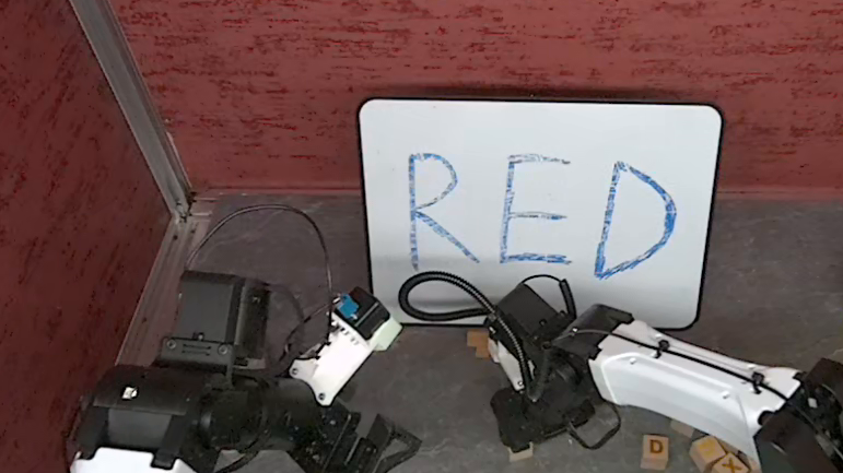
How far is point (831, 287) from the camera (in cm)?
112.8
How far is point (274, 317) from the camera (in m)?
0.610
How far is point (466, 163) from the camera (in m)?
0.917
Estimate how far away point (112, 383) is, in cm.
49.3
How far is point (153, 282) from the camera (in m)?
1.188
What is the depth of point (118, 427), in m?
0.478
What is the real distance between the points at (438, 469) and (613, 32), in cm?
59.9
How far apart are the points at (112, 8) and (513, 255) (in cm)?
60.7
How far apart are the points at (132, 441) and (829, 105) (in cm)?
100.2
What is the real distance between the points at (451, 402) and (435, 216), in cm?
24.1
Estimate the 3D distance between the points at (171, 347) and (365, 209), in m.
0.416
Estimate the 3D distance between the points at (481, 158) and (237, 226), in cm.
48.0
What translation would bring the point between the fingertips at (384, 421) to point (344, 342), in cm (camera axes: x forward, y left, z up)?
-8.7, 1.6, 8.0
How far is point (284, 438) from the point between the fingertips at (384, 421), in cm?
13.2
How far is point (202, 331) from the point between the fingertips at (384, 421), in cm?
22.3
